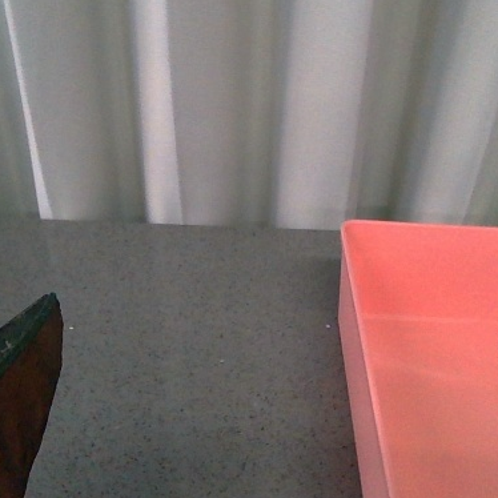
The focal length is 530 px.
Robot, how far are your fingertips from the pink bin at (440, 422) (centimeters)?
38.9cm.
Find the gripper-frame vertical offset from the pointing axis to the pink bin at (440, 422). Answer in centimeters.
Down 29.7cm.
